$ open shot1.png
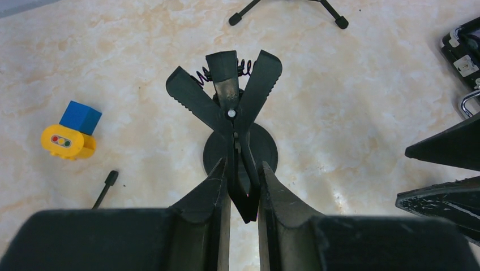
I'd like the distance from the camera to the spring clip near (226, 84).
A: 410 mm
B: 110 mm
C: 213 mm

B: 110 mm

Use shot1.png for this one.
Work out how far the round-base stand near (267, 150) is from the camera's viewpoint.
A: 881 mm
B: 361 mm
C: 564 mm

B: 361 mm

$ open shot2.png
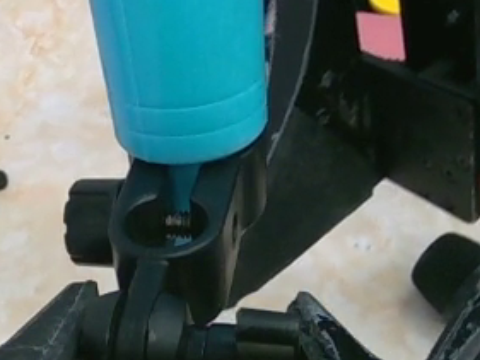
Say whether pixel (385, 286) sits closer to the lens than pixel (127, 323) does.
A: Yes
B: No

B: No

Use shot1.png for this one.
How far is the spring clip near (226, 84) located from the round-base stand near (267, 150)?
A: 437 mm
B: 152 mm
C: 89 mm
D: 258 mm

D: 258 mm

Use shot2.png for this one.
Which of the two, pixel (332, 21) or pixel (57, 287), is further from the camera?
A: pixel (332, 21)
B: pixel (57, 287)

B: pixel (57, 287)

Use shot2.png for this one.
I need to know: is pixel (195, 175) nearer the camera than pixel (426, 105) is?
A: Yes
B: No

A: Yes

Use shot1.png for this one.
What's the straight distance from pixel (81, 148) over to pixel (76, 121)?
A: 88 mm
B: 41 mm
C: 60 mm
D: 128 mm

B: 41 mm

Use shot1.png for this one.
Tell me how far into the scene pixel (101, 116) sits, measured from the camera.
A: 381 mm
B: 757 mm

A: 381 mm

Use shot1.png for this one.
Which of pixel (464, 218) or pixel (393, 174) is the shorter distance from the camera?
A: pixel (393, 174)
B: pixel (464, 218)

B: pixel (464, 218)

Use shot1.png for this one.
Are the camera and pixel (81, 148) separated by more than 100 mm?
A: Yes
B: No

A: Yes

